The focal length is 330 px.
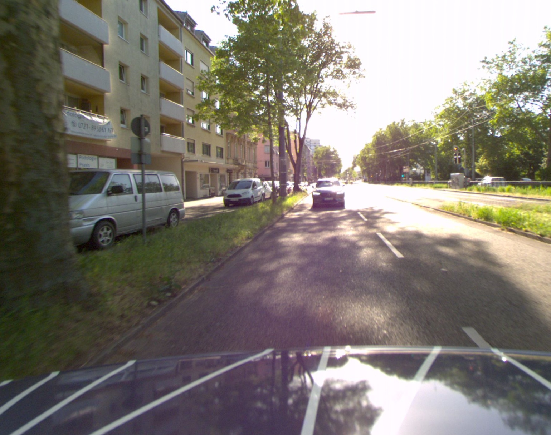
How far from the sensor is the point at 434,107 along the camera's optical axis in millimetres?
64467

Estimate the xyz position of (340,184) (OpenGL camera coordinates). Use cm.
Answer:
(423, 208, -2051)

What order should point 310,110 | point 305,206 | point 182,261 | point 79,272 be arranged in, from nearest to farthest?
point 79,272, point 182,261, point 305,206, point 310,110

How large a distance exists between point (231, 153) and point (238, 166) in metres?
3.37

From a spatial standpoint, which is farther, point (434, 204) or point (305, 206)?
point (305, 206)

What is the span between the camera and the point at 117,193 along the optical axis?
7.89 meters

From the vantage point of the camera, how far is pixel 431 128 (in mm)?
64620

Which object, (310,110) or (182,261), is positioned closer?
(182,261)

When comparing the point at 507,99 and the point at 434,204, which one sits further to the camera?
the point at 507,99

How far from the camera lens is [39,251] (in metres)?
3.48

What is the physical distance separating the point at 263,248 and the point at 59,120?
13748mm

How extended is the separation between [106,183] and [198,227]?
2745 millimetres

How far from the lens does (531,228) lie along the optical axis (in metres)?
7.24

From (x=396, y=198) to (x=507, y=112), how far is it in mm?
23125

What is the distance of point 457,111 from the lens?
48130 millimetres

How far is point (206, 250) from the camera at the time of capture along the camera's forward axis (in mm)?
7371

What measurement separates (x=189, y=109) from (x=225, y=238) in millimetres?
25382

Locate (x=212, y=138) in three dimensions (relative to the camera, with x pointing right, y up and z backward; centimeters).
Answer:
(-657, 857, -3598)

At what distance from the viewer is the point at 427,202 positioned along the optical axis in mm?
18397

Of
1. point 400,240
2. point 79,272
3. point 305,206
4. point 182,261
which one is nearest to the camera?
point 79,272

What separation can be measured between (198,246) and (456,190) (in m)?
28.1

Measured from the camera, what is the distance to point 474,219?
10055 millimetres

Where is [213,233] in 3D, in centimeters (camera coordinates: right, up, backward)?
(-155, -38, -893)
